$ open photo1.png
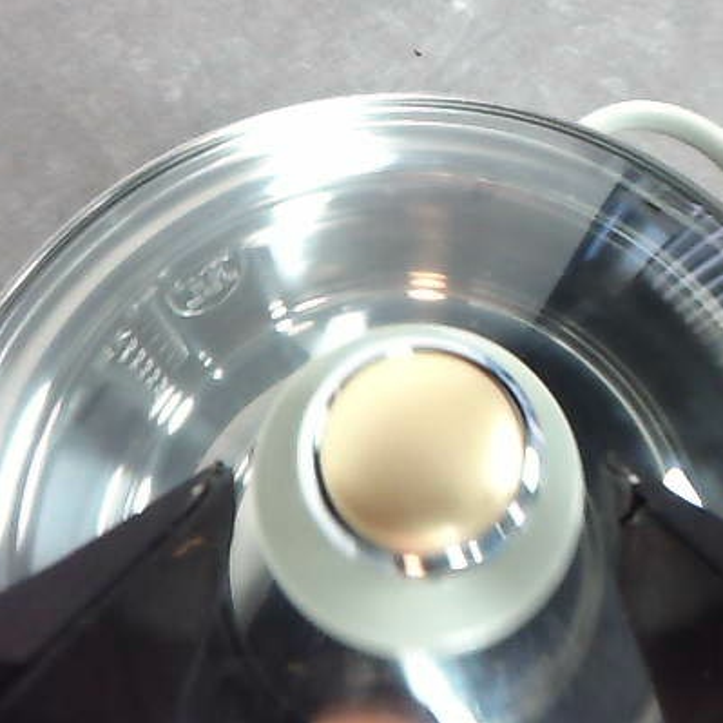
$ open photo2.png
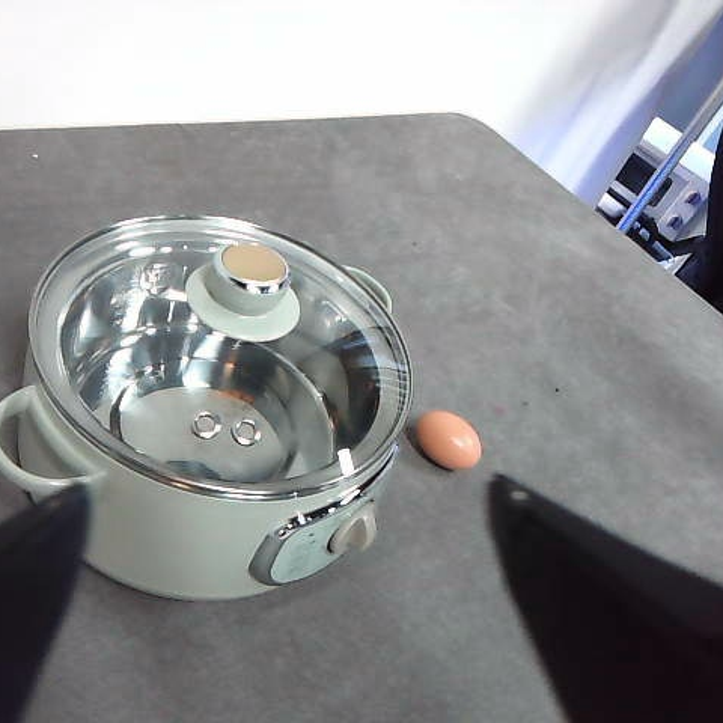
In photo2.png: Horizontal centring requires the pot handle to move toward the right.
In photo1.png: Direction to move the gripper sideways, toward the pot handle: right.
